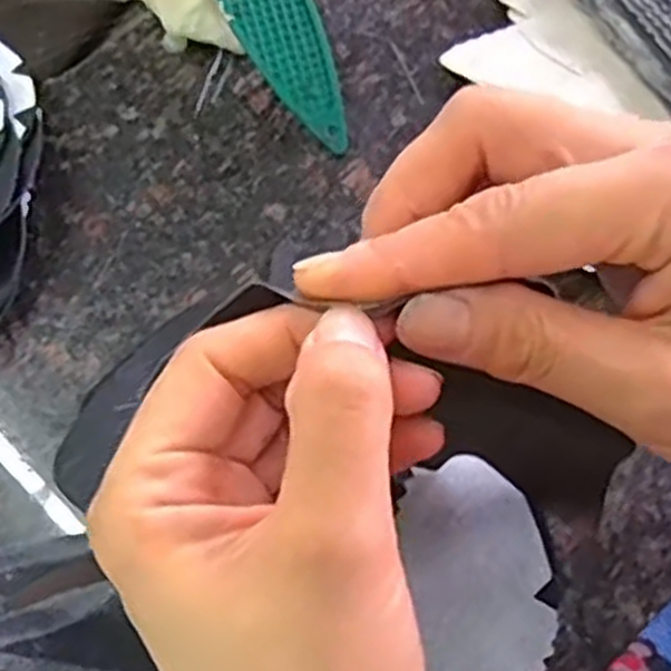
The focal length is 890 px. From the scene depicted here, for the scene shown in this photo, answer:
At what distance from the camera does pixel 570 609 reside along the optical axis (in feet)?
1.104

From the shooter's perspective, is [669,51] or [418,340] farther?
[669,51]

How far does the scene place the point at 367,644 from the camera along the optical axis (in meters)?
0.173

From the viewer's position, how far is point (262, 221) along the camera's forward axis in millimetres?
402

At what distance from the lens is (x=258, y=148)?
0.416 m

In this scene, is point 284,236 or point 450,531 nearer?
point 450,531

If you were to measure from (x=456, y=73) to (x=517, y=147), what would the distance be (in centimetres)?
23.3

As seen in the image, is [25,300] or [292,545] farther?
[25,300]

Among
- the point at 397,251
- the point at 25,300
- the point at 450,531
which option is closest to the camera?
the point at 397,251

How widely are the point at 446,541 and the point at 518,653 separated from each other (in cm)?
4.7

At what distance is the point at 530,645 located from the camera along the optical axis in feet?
1.058

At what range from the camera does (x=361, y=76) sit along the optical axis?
1.417 feet

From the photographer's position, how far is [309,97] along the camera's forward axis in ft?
1.335

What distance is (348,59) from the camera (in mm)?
435

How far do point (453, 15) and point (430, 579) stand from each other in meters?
0.277

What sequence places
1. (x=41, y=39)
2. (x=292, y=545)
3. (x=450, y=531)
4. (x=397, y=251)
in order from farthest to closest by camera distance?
(x=41, y=39) > (x=450, y=531) > (x=397, y=251) > (x=292, y=545)

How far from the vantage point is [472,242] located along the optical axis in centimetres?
19.0

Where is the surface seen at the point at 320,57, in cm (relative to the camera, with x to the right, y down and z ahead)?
(-0.7, -12.5, 40.6)

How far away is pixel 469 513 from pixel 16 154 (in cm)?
24.2

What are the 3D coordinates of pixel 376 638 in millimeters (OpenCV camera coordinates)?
(8, 60, 174)

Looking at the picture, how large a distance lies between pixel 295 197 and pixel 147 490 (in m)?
0.239

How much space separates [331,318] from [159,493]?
53 mm

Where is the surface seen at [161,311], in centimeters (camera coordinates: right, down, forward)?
(-7.5, -1.0, 38.4)
